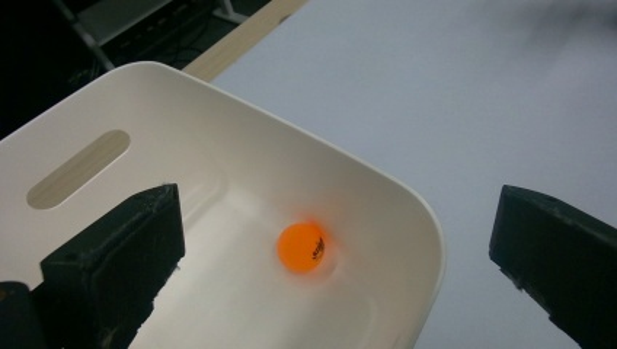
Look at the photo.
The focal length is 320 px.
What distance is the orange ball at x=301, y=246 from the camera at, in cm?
around 25.8 centimeters
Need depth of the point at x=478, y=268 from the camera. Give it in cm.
around 26.0 centimeters
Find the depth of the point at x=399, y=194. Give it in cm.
around 14.8 centimeters
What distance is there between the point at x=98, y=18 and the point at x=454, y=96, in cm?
around 169.2 centimeters
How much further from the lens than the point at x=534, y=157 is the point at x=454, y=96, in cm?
around 6.1 centimeters
